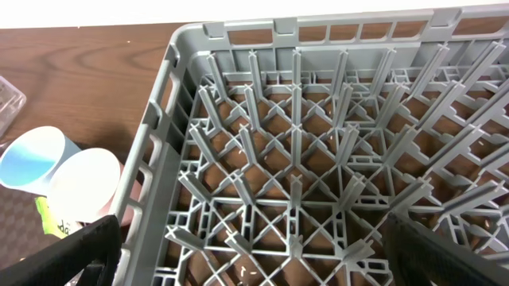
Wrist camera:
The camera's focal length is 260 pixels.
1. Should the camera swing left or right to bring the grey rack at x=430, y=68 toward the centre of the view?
Right
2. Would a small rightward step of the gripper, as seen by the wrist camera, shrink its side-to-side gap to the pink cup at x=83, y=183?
No
